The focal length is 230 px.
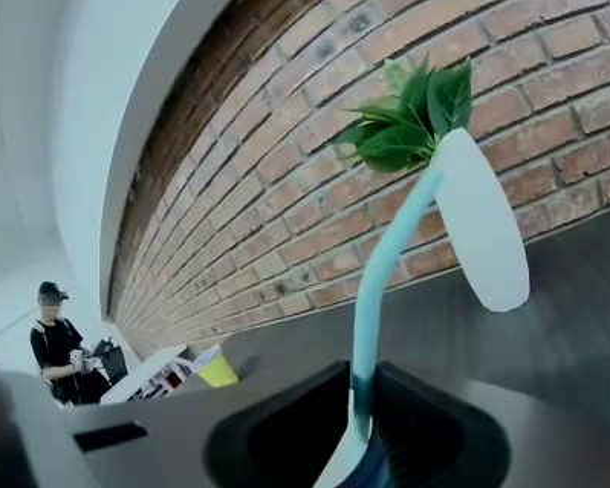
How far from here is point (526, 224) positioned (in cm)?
25.4

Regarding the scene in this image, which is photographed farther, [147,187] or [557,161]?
[147,187]

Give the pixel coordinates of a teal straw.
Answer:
(375,300)

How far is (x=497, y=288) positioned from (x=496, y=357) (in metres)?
0.079

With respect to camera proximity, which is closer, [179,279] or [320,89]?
[320,89]

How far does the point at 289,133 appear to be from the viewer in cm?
42.8

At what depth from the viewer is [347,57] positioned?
318 mm

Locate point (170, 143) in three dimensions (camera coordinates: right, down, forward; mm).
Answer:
(-409, -295, 641)

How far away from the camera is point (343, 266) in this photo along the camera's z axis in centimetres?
47.1

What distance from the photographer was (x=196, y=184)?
2.085ft

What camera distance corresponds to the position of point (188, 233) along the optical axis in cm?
74.8

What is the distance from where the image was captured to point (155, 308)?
1304 mm

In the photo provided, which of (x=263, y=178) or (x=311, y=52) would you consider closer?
(x=311, y=52)

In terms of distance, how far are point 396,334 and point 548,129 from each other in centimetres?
38.0

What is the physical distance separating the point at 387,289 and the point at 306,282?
194mm

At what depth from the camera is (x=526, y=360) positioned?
13.0 cm

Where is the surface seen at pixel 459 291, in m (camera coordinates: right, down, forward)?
(0.225, 0.071, 0.286)

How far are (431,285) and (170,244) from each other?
34.83 inches
